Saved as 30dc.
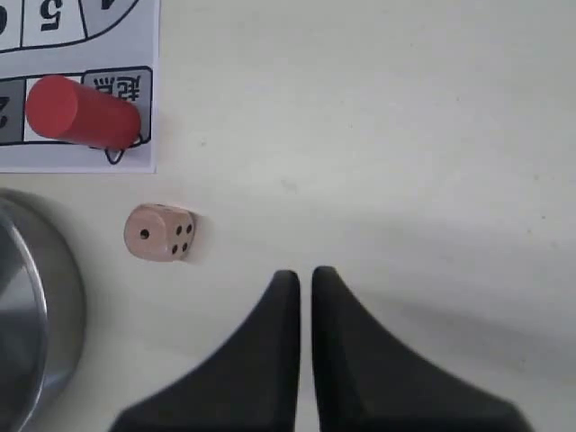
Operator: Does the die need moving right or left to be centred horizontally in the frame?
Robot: right
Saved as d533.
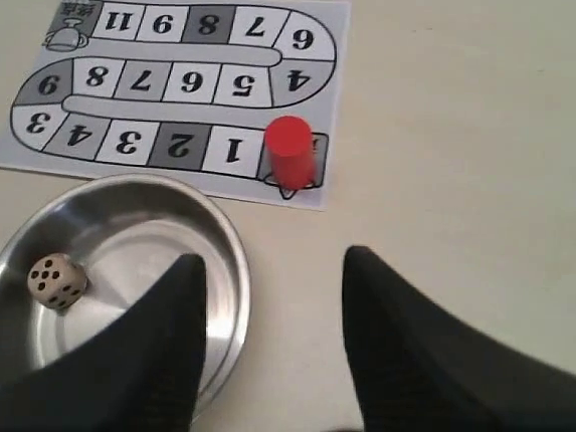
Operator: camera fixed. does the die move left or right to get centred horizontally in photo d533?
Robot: right
